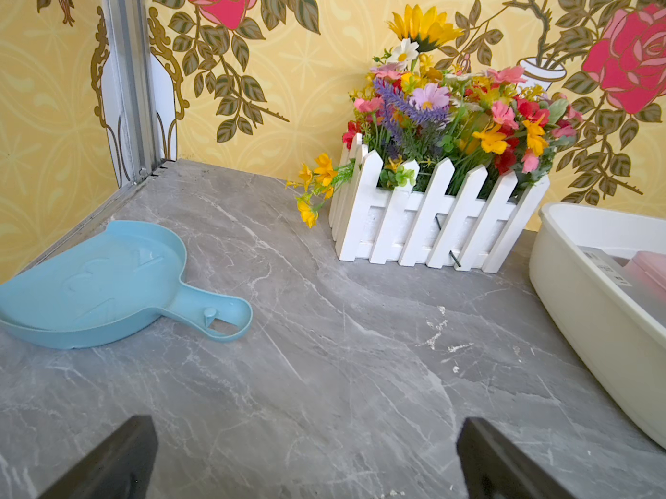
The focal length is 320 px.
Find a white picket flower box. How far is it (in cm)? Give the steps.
Pixel: (402, 226)
Edges: (424, 262), (447, 158)
Apparent span = sqrt((447 - 424)**2 + (262 - 158)**2) = 107 px
Physical span ~ 11.9 cm
Distance = focal length * physical span / apparent span = 320 * 11.9 / 107 = 35.6 cm
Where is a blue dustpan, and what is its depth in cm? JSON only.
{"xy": [79, 302], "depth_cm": 26.1}
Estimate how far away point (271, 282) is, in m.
0.319
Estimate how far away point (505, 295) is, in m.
0.360
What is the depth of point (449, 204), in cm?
33.6
